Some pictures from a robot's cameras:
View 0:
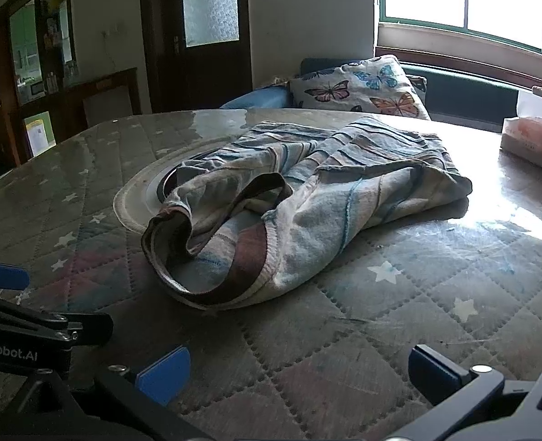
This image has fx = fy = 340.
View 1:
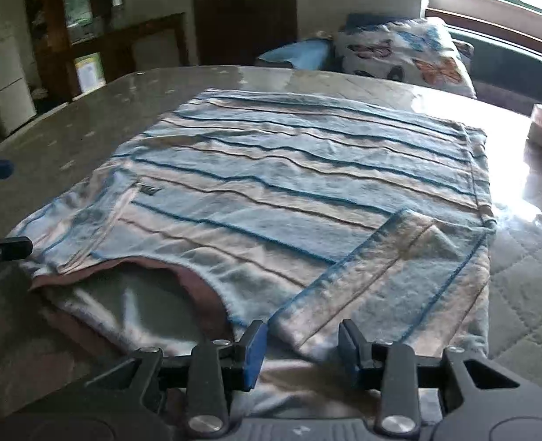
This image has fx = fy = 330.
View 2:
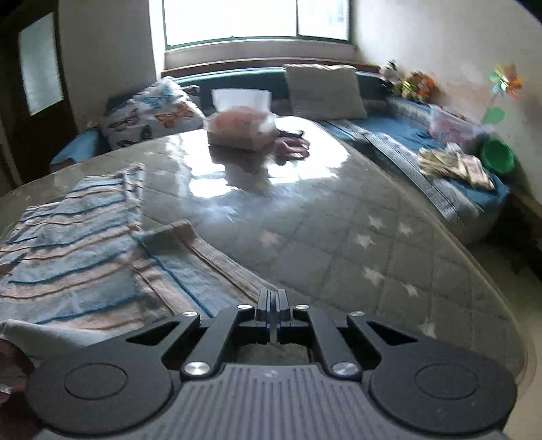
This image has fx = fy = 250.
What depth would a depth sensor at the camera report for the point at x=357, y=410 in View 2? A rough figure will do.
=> about 40 mm
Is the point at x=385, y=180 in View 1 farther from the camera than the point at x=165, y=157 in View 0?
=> no
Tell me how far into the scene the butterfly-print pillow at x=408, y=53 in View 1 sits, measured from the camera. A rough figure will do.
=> about 1286 mm
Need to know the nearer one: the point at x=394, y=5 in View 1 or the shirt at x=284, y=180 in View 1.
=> the shirt at x=284, y=180 in View 1
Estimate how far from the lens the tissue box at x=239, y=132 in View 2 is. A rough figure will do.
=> about 424 mm
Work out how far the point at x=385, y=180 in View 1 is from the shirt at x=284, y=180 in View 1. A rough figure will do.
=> about 89 mm
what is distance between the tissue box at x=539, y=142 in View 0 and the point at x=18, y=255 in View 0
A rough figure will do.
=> about 656 mm
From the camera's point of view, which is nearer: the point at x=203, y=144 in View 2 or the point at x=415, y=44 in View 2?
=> the point at x=203, y=144 in View 2
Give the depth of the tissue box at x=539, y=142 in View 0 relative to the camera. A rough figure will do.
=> about 370 mm
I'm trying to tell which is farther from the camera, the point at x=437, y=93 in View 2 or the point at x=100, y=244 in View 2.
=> the point at x=437, y=93 in View 2
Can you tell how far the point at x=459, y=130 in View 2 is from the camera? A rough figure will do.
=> about 1039 mm
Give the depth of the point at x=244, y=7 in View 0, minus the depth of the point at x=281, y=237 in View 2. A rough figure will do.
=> 1577 mm
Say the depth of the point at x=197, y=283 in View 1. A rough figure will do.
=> about 194 mm
